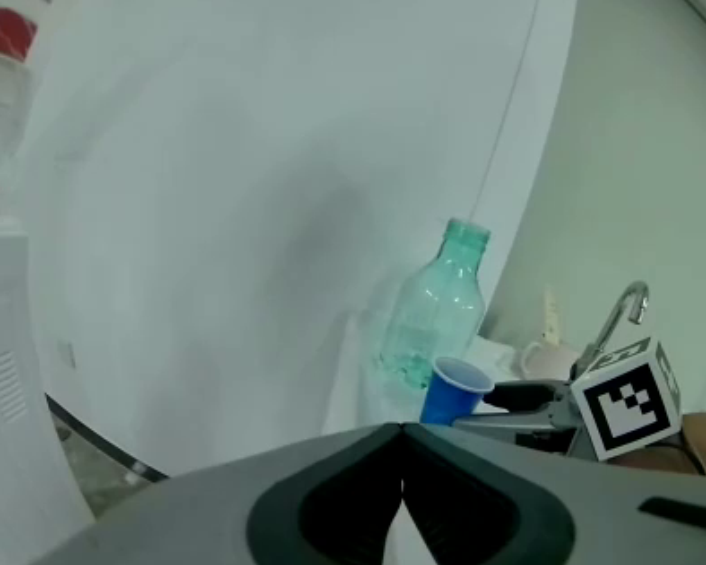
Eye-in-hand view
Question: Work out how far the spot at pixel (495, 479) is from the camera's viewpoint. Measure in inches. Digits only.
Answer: 2.2

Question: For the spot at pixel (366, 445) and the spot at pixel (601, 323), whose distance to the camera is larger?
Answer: spot at pixel (601, 323)

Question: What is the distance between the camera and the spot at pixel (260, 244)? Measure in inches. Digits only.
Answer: 20.5

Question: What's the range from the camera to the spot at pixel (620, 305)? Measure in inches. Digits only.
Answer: 15.0

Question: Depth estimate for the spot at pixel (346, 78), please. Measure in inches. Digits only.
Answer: 17.4

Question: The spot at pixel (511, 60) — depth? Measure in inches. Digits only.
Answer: 15.3

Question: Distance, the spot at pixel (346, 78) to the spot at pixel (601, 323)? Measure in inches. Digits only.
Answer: 35.7

